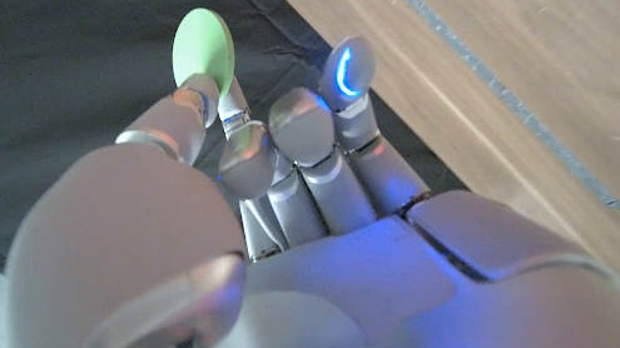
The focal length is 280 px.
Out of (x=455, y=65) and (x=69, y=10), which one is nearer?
(x=455, y=65)

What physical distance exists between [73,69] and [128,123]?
0.156 metres

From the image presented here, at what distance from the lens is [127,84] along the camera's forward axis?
21.80 inches

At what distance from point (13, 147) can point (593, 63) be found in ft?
3.013

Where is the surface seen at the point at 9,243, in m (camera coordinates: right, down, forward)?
(-0.681, 0.146, 0.552)

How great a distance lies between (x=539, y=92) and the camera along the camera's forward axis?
304 millimetres

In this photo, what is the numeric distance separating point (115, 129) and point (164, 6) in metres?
0.264

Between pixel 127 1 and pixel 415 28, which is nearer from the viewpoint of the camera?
pixel 415 28

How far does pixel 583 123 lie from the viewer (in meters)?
0.296

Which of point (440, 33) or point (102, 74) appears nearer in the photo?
point (440, 33)

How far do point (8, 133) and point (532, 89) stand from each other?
90.8 cm

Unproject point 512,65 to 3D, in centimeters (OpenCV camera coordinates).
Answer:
(19.6, -9.8, 30.1)

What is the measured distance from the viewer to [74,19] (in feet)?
1.727

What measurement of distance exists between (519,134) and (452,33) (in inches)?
5.74

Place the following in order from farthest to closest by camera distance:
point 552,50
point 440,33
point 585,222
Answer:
point 585,222
point 440,33
point 552,50

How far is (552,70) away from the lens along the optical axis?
0.276 m

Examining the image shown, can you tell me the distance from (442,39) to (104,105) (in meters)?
0.634

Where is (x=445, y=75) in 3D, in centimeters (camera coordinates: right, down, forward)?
(17.3, -11.8, 38.7)

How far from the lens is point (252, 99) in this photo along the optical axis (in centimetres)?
59.4

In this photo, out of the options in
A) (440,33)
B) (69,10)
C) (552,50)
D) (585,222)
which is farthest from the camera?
(69,10)

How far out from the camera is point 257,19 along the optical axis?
0.576 m

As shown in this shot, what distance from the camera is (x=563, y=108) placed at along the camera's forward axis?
298 millimetres

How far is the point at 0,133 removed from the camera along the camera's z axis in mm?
527
